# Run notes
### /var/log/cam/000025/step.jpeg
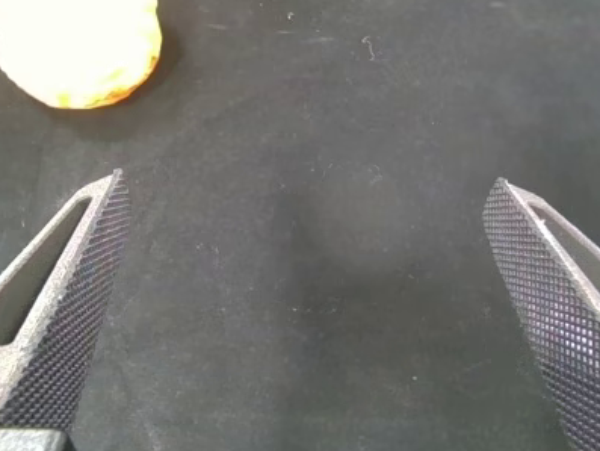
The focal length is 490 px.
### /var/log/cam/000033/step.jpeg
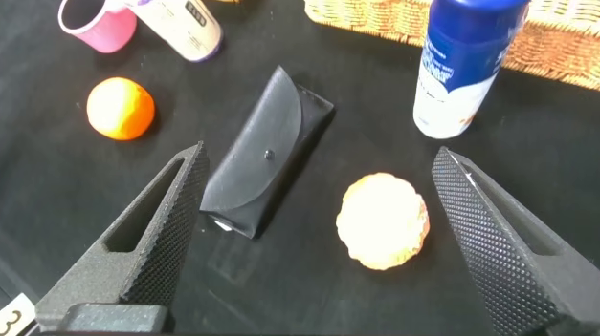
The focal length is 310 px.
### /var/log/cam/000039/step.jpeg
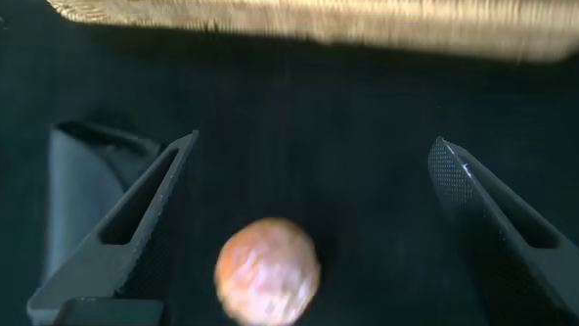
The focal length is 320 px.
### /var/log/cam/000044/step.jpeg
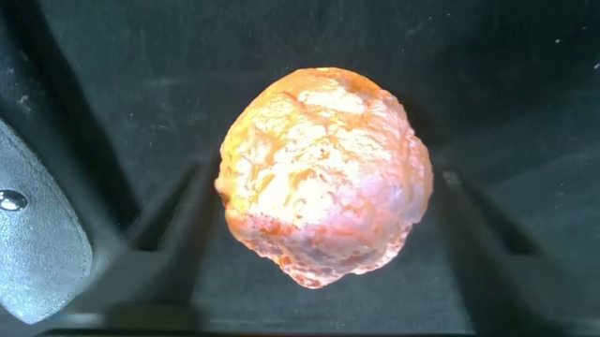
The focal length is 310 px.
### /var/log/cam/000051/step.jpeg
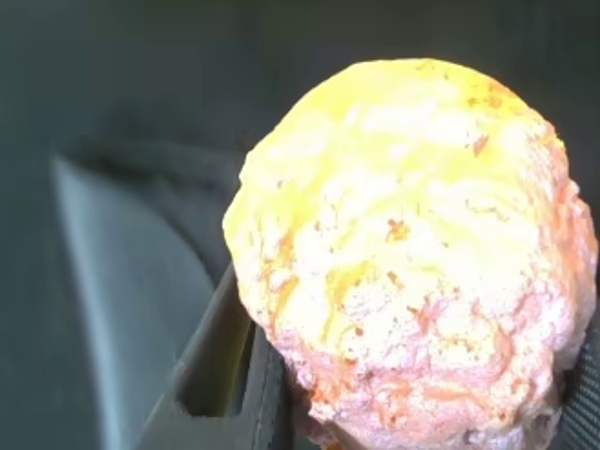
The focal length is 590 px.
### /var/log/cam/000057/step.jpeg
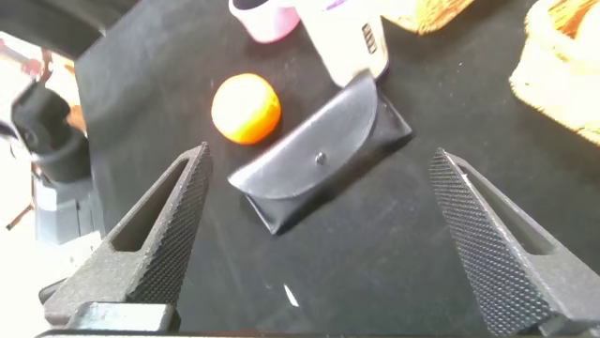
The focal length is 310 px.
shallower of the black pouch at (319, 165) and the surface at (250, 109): The black pouch at (319, 165).
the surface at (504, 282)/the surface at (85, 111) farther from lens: The surface at (85, 111).
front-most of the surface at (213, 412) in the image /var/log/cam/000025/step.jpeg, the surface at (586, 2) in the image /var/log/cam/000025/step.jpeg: The surface at (213, 412) in the image /var/log/cam/000025/step.jpeg.
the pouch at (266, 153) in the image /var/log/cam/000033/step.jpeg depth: 30.5 centimetres.
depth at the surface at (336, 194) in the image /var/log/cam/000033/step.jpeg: 30.3 centimetres.
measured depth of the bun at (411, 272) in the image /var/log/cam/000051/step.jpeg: 7.2 centimetres.
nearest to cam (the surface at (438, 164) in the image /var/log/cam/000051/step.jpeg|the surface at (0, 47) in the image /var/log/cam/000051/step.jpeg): The surface at (438, 164) in the image /var/log/cam/000051/step.jpeg.
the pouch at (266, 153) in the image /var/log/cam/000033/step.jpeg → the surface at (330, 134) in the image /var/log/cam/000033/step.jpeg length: 6.9 centimetres.
